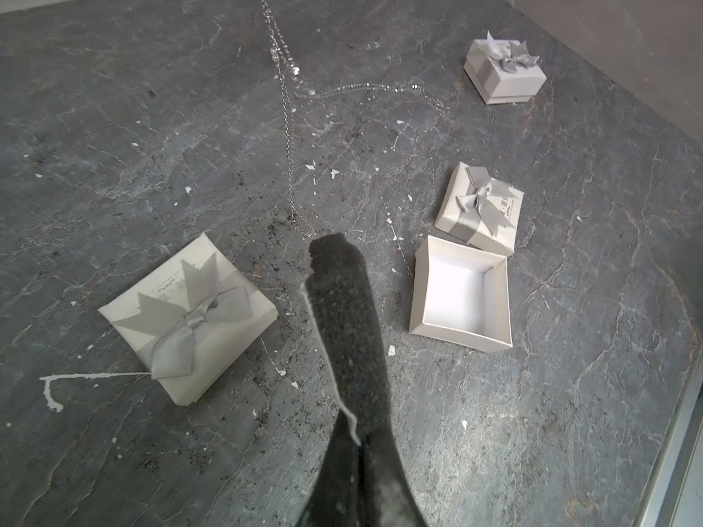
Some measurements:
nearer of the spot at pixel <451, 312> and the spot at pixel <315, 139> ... The spot at pixel <451, 312>.
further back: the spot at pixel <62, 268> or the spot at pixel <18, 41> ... The spot at pixel <18, 41>.
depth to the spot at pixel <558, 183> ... 13.4 inches.
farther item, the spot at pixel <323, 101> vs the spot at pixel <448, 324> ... The spot at pixel <323, 101>.
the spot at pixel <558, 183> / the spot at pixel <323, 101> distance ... 11.5 inches.
